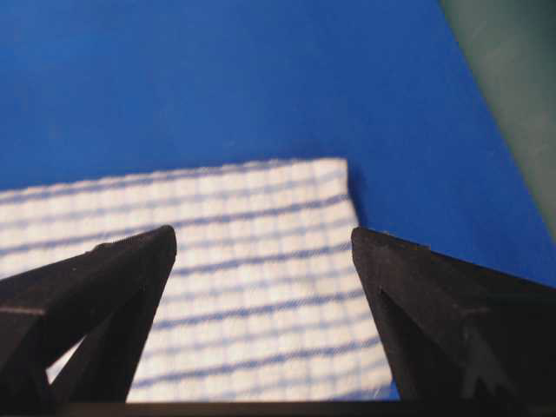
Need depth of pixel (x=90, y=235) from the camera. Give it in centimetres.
30.0cm
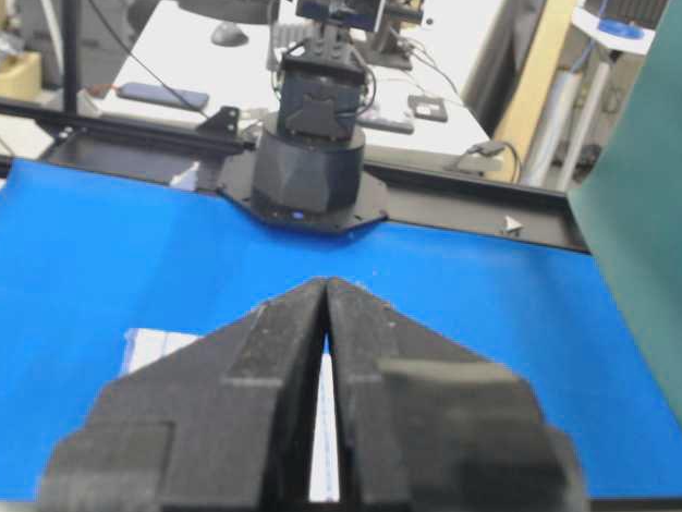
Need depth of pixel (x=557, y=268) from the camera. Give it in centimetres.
83.8cm
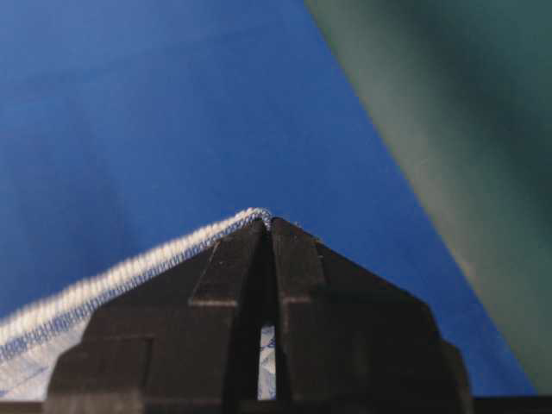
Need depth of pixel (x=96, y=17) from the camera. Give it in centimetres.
44.0cm
